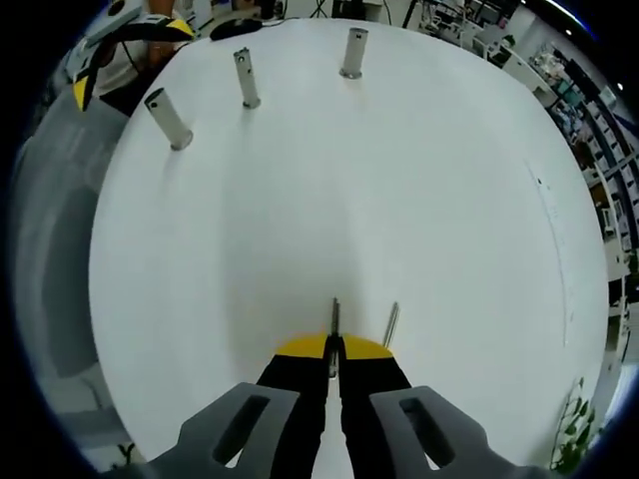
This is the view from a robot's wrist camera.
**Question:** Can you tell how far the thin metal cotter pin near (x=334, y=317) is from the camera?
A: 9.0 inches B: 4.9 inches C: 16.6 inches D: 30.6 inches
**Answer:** B

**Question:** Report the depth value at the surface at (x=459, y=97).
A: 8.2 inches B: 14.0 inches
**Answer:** A

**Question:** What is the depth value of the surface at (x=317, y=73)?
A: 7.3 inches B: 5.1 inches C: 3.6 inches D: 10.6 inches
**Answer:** A

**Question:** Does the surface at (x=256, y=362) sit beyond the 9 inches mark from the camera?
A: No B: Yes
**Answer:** A

